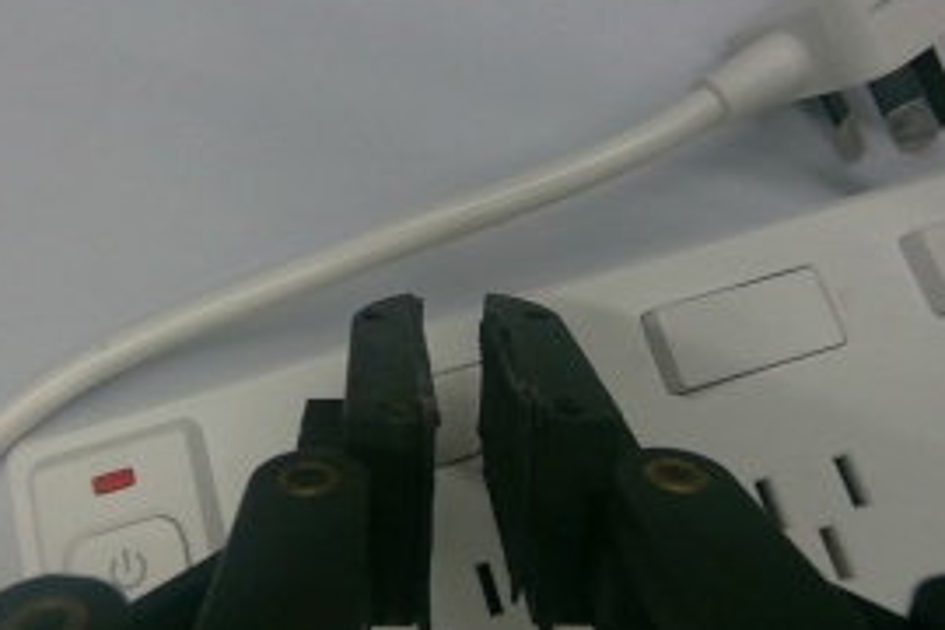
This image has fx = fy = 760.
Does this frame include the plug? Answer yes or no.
yes
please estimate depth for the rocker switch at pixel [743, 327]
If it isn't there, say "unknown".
4.7 inches
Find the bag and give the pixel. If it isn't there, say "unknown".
unknown
